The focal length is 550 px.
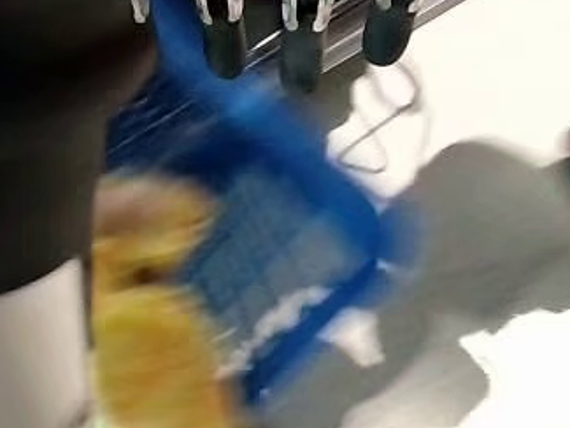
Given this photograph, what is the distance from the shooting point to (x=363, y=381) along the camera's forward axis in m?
0.607

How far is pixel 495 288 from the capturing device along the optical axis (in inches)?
23.73

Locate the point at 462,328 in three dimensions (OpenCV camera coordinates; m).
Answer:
(0.180, 0.118, 0.602)

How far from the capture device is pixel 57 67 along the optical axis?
0.052m

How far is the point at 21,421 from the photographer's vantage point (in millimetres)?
74

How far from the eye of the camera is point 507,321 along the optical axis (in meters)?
0.599

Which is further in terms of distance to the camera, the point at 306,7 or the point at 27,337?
the point at 306,7

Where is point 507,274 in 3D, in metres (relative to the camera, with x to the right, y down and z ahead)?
(0.225, 0.061, 0.603)

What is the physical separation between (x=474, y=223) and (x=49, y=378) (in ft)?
1.912

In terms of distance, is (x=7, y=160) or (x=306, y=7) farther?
(x=306, y=7)

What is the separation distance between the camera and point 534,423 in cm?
59.2

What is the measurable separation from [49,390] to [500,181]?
0.595 meters

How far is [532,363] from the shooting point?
595 mm

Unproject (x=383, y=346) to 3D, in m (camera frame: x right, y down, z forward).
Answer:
(0.102, 0.140, 0.607)

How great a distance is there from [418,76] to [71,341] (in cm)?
59.7

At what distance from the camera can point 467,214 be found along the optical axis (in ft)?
2.004

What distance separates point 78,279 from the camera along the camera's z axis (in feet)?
0.233

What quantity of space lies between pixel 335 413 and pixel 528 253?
25.9 cm

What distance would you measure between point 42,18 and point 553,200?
62.8 cm
